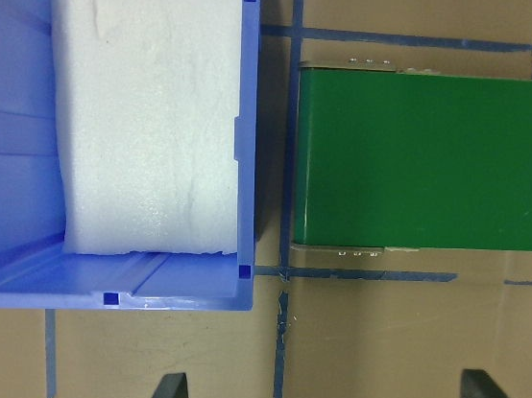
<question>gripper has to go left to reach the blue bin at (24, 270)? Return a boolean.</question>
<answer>True</answer>
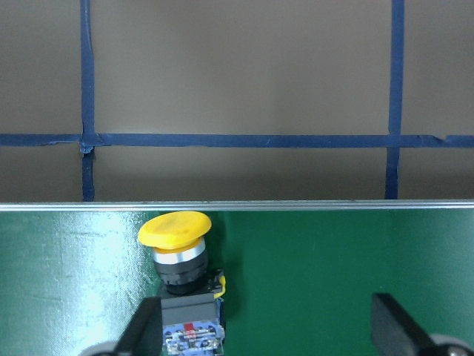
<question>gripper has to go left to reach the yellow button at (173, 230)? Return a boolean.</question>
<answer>True</answer>
